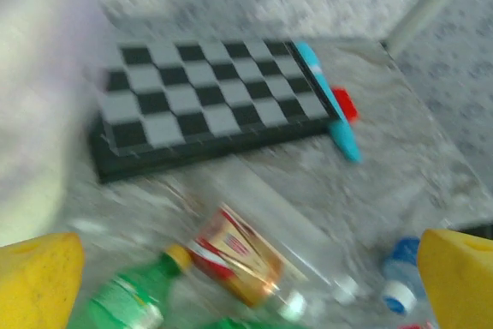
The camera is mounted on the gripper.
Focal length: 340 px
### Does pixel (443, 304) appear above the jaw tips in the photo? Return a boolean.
false

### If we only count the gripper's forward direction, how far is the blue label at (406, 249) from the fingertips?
around 24.4 cm

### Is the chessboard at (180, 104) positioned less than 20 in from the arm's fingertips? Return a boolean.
true

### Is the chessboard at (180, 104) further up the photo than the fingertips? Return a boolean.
true

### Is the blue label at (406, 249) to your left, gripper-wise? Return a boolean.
false

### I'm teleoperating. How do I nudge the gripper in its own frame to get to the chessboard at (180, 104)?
left by 8.7 cm, then down by 9.2 cm, then forward by 33.2 cm

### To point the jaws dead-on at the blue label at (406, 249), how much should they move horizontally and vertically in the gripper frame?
right by 20.0 cm, then down by 25.2 cm

